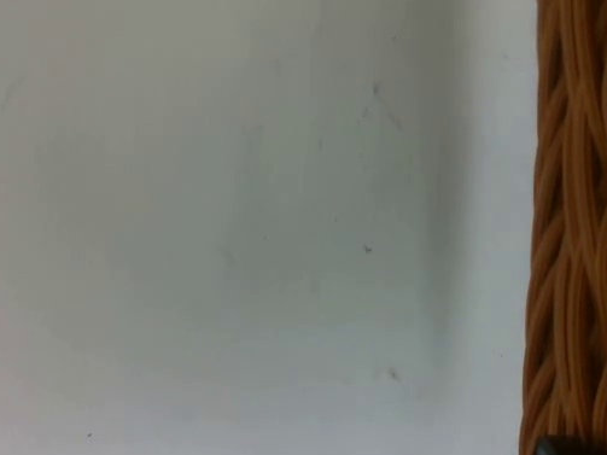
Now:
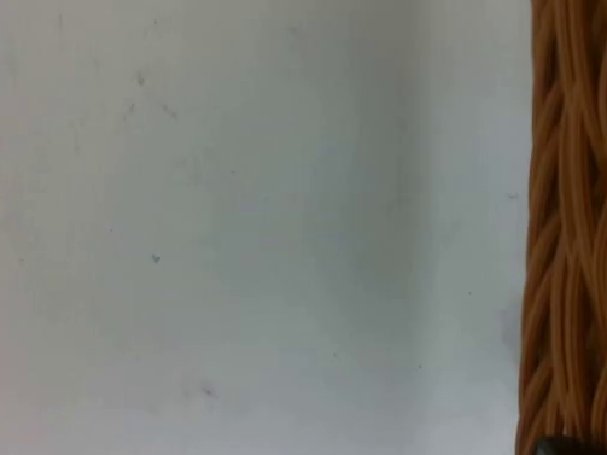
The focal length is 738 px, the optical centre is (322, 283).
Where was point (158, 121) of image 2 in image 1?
[387, 126]
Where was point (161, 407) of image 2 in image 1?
[357, 383]
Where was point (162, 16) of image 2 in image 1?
[402, 32]
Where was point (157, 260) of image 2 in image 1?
[371, 251]
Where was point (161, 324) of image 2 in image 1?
[366, 309]
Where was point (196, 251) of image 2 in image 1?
[402, 247]
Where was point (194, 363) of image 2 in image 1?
[389, 348]
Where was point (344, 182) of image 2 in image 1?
[531, 199]
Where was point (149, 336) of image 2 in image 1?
[356, 318]
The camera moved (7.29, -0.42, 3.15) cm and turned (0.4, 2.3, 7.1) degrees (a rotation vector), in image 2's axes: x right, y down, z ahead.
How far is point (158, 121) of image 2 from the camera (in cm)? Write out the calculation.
In image 1: (387, 126)
Lens distortion: small
With the camera's turn undone = (387, 126) rotated by (-0.4, -2.3, -7.1) degrees = (338, 127)
Parallax in x = 338 − 158 = 180 px
Pixels from centre = 338 − 322 = 16 px
Depth = (focal length × move right − pixels from centre × move ahead) / parallax = (738 × 7.29 − 16 × 3.15) / 180 = (5380.02 − 50.4) / 180 = 5329.62 / 180 = 29.6 cm
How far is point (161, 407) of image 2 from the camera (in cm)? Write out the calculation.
In image 1: (357, 383)
Lens distortion: small
With the camera's turn undone = (357, 383) rotated by (-0.4, -2.3, -7.1) degrees = (340, 385)
Parallax in x = 340 − 161 = 179 px
Pixels from centre = 340 − 322 = 18 px
Depth = (focal length × move right − pixels from centre × move ahead) / parallax = (738 × 7.29 − 18 × 3.15) / 179 = (5380.02 − 56.7) / 179 = 5323.32 / 179 = 29.7 cm
